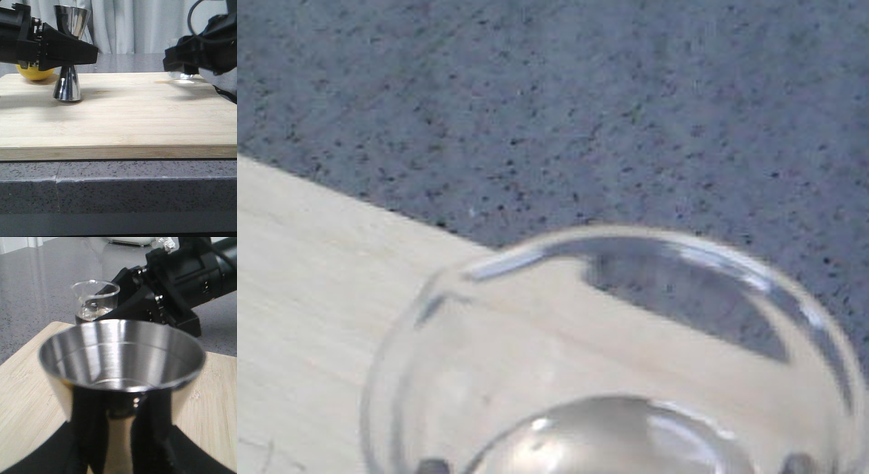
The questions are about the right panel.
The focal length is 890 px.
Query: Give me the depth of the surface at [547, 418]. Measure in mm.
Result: 112
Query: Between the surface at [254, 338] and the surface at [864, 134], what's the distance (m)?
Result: 0.184
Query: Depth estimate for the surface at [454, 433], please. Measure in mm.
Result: 105
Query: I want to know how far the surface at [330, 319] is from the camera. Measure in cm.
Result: 19.7
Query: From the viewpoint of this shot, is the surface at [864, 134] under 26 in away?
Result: yes
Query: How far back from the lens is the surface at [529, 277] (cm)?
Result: 10.2
